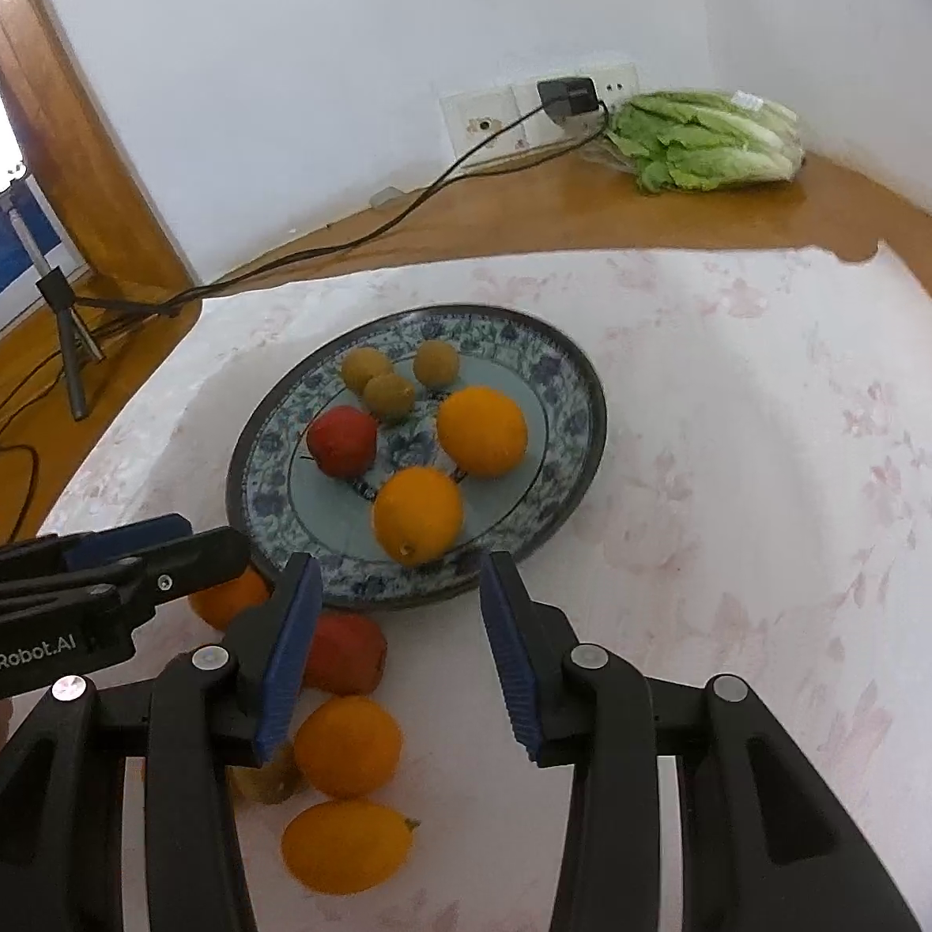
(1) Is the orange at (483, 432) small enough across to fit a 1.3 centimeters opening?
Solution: no
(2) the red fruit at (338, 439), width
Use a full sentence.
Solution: Edge to edge, the red fruit at (338, 439) spans 3.1 centimeters.
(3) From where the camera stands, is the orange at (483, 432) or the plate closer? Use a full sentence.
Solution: In the depth comparison of the orange at (483, 432) and the plate, the closer one is the orange.
